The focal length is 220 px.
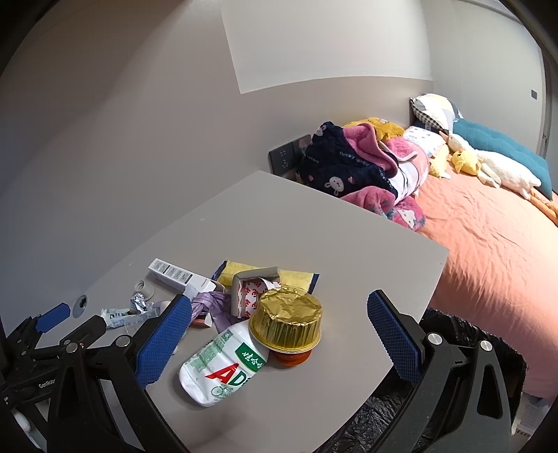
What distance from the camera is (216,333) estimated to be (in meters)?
0.252

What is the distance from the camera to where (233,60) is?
364 mm

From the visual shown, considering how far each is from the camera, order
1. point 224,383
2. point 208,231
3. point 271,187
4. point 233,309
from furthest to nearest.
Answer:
point 271,187 > point 208,231 > point 233,309 > point 224,383

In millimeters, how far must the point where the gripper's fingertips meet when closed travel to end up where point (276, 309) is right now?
83

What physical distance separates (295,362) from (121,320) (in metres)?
0.290

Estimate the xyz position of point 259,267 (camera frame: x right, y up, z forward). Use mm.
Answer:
(-30, -50, 324)

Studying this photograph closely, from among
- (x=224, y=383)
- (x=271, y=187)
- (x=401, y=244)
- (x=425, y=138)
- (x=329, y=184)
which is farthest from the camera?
(x=425, y=138)

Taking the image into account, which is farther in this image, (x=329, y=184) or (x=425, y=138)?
(x=425, y=138)

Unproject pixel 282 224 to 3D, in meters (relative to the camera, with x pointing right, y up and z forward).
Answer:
(0.006, 0.018, 0.387)

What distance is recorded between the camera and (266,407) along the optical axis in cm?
17.4

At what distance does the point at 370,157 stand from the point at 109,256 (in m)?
0.675

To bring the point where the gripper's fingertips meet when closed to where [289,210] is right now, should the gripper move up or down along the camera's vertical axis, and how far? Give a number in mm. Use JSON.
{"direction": "up", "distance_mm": 83}

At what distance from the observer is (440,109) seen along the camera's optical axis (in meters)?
1.067

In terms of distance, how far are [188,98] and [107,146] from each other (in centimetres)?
19.3

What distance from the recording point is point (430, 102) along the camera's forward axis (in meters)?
1.101

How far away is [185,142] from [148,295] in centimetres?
31.7

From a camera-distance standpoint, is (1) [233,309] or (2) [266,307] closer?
(2) [266,307]

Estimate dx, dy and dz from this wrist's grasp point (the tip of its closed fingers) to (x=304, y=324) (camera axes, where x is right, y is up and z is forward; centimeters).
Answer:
(2.3, -4.8, 5.9)

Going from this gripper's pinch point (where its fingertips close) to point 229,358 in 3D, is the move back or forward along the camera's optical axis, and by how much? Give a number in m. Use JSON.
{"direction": "forward", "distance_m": 0.060}

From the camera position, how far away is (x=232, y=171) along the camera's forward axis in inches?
20.37

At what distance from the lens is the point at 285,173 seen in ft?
2.065

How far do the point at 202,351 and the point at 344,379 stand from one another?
0.157m

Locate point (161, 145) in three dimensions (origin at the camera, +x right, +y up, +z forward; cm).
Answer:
(-24.2, 18.3, 36.5)

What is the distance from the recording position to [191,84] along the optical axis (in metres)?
0.339

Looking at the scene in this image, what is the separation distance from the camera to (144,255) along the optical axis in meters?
0.393

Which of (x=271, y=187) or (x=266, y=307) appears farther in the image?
(x=271, y=187)

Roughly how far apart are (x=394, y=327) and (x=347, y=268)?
22.2 cm
